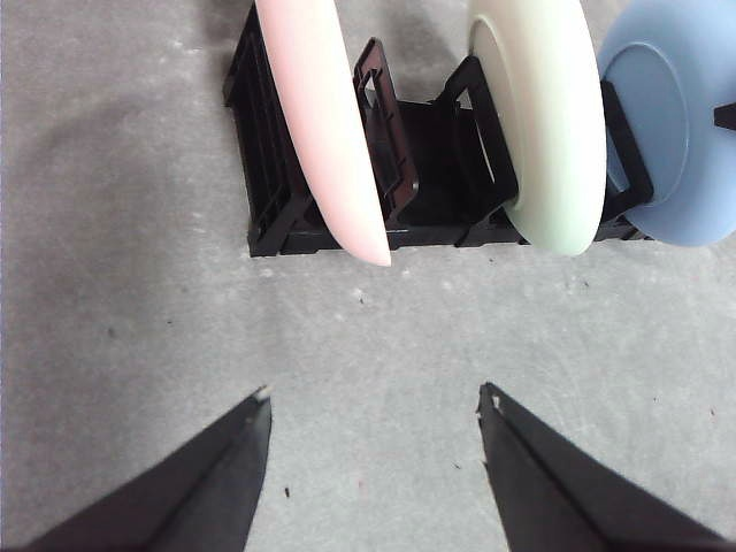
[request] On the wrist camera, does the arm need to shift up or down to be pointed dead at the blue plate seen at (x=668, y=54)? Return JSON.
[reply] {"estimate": "up"}
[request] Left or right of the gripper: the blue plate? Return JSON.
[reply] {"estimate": "right"}
